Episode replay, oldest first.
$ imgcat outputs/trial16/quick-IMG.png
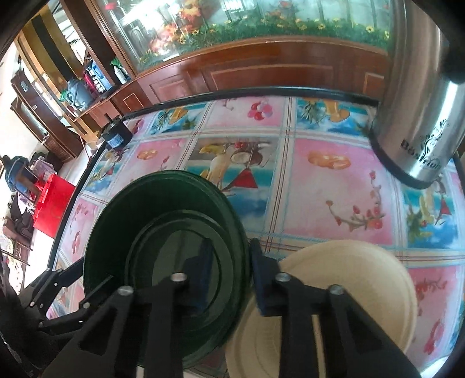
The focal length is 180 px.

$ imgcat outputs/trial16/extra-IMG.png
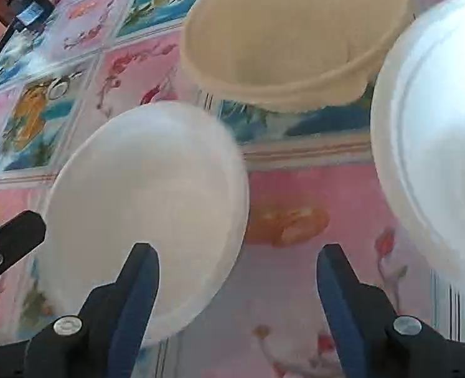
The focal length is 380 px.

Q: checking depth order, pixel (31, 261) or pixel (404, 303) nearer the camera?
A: pixel (404, 303)
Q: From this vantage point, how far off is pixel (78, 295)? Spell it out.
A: eighteen centimetres
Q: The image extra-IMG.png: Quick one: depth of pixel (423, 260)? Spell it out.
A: sixteen centimetres
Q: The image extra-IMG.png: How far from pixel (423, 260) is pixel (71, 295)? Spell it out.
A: seventeen centimetres
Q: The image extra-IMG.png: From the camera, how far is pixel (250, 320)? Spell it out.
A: eighteen centimetres
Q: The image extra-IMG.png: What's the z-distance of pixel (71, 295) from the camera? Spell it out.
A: eighteen centimetres
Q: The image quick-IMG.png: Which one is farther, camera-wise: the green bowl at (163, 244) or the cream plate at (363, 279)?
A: the green bowl
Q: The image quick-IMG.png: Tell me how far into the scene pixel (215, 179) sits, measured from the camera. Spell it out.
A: twenty-two centimetres
